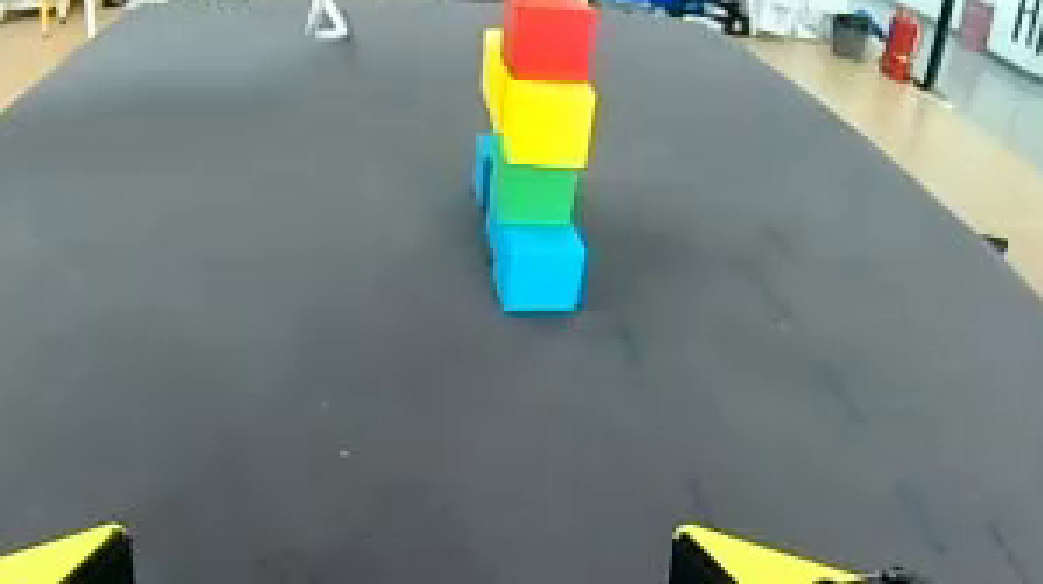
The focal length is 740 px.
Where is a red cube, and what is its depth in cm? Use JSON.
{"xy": [551, 26], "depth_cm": 26.3}
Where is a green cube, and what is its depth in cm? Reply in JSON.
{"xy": [526, 197], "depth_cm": 28.9}
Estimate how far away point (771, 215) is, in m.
0.390
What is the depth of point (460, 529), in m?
0.206
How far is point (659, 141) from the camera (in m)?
0.470
